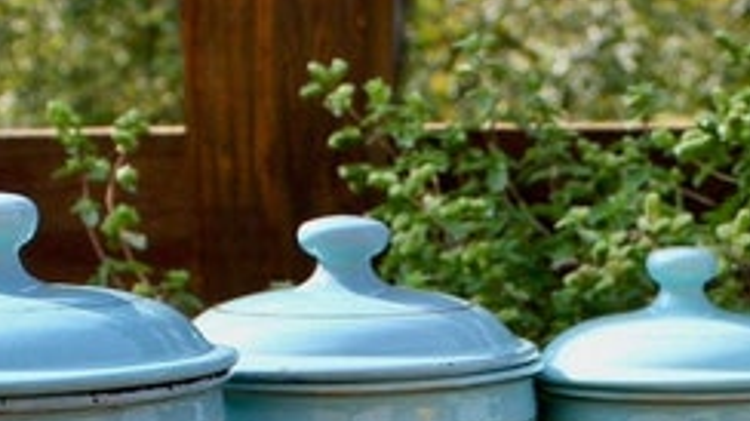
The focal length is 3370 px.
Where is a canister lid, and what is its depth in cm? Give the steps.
Position in the image: (361, 324)
Edges: (210, 308), (536, 348)
Span in pixels = sqrt((536 - 210)**2 + (348 - 308)**2) = 328 px
Physical span ~ 10.2 cm
Distance = focal length * physical span / span in pixels = 3370 * 10.2 / 328 = 104.8 cm
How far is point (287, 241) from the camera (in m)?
1.349
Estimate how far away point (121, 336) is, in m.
0.949
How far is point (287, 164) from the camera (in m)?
1.341
